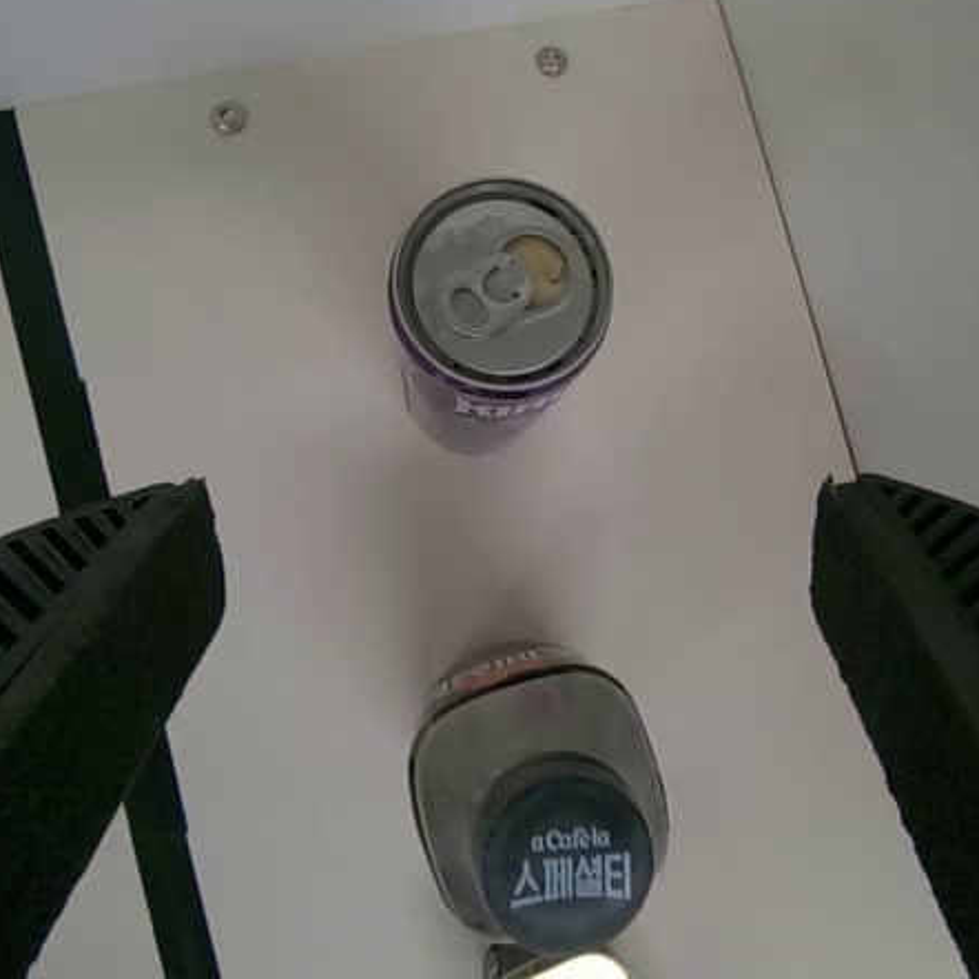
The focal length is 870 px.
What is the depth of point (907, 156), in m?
0.305
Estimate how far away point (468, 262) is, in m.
0.214
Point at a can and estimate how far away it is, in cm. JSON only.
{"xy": [501, 275], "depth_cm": 21.5}
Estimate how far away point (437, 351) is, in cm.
21.3
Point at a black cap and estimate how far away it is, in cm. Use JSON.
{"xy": [561, 836], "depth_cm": 19.0}
